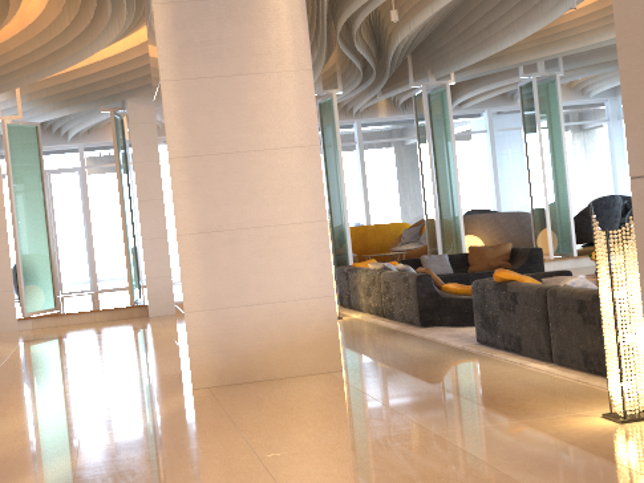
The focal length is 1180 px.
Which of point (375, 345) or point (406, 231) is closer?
point (375, 345)

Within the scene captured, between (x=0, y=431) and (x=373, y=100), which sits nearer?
(x=0, y=431)

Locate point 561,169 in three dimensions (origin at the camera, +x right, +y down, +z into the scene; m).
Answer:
(4.20, -1.27, 20.73)

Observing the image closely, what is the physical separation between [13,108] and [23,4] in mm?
7335

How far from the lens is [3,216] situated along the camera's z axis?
1880cm

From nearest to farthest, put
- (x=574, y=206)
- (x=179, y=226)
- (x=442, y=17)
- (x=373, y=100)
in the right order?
(x=179, y=226), (x=442, y=17), (x=373, y=100), (x=574, y=206)

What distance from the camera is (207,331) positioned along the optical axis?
9522mm

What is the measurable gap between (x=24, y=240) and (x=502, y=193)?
12.8m

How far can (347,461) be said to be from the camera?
6.07 m

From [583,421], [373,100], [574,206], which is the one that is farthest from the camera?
[574,206]

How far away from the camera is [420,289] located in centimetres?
1246

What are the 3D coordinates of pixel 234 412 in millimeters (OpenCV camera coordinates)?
(-604, 1175, 8104)

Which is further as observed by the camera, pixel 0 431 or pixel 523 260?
pixel 523 260

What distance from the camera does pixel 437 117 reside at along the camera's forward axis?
20740mm

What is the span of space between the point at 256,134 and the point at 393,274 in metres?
4.30

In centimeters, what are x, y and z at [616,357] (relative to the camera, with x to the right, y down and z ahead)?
(159, 63, 638)

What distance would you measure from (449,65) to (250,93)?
10.3 m

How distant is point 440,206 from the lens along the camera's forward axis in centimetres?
2106

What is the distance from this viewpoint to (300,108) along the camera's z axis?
966 cm

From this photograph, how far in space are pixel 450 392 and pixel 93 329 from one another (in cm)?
1031

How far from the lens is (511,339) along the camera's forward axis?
9.56 metres

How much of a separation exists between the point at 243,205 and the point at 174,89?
108 cm

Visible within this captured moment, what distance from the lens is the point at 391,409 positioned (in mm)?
7556
